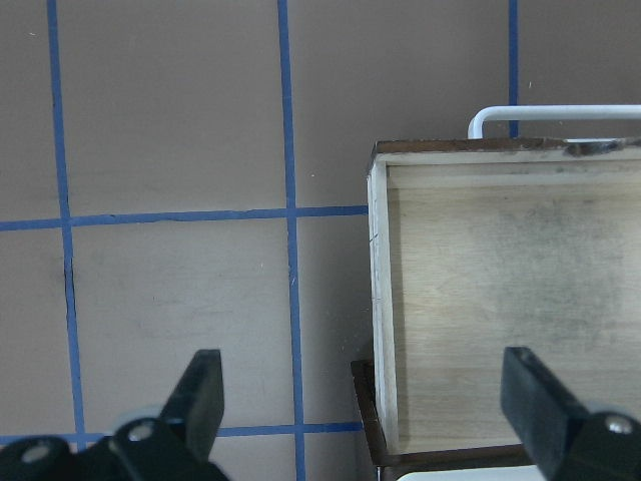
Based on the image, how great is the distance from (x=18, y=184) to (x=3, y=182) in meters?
0.016

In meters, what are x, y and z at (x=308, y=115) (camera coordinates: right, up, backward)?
(-0.020, 0.129, -0.491)

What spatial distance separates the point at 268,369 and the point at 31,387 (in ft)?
0.841

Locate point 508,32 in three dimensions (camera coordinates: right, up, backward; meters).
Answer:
(0.188, 0.216, -0.489)

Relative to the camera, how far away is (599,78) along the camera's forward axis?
0.494m

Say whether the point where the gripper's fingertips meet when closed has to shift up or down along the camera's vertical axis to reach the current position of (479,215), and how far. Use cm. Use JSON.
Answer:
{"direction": "up", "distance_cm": 5.8}

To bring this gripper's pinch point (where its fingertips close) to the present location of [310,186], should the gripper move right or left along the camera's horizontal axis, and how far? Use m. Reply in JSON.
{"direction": "left", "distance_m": 0.030}

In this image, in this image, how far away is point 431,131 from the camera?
49.4 centimetres

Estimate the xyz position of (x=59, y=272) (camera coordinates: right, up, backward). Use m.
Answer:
(-0.285, -0.035, -0.496)

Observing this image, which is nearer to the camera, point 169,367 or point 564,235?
point 564,235

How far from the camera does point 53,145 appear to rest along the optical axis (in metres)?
0.488

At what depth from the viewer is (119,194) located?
492 millimetres

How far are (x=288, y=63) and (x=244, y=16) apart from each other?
66 mm

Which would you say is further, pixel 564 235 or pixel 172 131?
pixel 172 131

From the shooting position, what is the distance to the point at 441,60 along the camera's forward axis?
1.606ft

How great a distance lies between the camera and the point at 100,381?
50.2cm

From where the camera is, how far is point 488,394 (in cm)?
37.8

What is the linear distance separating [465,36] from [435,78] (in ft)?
0.176

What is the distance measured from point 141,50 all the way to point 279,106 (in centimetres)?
15.4

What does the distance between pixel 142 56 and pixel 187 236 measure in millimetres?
193

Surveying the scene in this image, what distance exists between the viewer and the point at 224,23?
0.484 m

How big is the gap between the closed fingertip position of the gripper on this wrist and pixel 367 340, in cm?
35.3

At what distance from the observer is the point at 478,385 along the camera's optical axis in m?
0.379

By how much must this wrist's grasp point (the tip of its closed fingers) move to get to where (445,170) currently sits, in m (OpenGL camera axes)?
(0.078, 0.091, -0.201)
